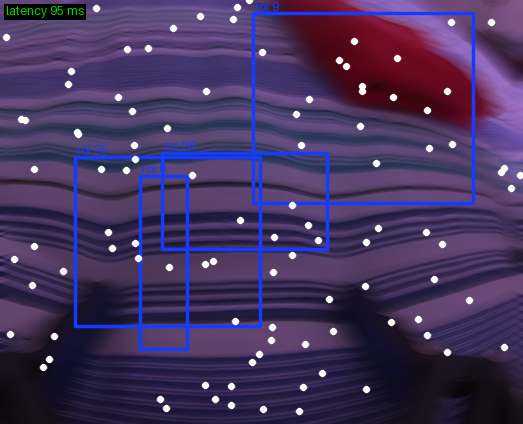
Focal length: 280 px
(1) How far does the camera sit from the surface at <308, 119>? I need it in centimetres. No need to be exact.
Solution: 16cm
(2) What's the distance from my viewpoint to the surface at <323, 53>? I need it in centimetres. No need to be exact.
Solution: 21cm
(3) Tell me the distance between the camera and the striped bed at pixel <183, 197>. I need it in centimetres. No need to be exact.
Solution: 11cm
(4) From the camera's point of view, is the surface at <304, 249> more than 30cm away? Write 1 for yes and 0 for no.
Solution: 0
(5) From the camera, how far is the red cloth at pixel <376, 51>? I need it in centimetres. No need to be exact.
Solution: 19cm
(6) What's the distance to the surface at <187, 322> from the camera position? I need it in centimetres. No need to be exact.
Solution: 9cm
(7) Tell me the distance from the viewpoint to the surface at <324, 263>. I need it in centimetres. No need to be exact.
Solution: 11cm
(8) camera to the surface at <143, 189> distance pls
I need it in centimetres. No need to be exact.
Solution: 11cm
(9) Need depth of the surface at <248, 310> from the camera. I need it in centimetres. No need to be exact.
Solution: 9cm
